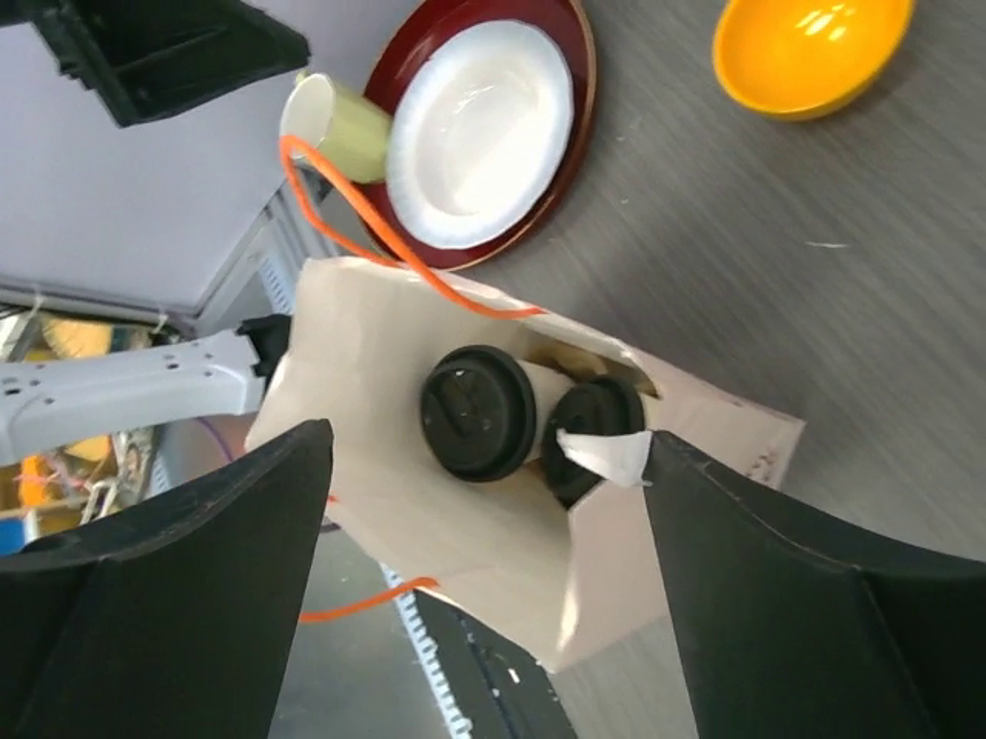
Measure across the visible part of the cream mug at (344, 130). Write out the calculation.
Actual span ≈ 10.9 cm
Edges: (289, 94), (386, 158)
Apparent span = √((386 - 289)² + (158 - 94)²) = 116 px
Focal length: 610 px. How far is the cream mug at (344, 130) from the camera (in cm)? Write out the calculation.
Depth = focal length · actual span / apparent span = 610 · 10.9 / 116 = 57.3 cm
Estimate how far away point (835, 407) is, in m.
0.401
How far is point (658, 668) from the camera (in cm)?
45.4
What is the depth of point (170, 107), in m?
0.261
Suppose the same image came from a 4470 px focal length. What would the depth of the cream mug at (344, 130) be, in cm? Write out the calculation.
Depth = focal length · actual span / apparent span = 4470 · 10.9 / 116 = 420.0 cm
